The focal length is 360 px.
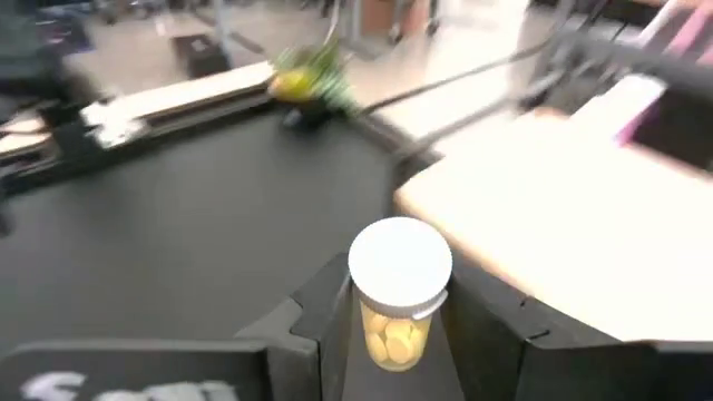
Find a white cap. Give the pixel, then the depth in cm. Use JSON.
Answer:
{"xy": [400, 261], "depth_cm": 9.0}

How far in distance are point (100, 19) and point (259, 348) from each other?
4.565 meters

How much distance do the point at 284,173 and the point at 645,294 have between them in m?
0.411

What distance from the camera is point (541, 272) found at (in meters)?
0.210

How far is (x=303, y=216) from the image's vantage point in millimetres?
441

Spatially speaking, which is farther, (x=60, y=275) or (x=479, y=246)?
(x=60, y=275)

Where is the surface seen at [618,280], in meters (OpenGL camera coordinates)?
(0.153, -0.045, -0.209)

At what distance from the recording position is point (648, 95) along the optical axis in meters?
0.253

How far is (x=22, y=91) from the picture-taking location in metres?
0.398

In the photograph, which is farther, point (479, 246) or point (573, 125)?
point (573, 125)

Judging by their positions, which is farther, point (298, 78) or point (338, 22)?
point (338, 22)

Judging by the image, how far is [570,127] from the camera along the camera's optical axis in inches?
12.92

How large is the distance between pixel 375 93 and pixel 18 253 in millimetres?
2448

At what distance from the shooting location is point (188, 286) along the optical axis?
35.7 centimetres

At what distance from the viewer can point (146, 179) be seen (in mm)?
472

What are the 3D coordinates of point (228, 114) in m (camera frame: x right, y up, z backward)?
(-0.210, 0.145, -0.586)

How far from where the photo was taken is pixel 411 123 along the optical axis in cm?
234.2

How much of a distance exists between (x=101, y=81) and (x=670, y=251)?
3.172 m
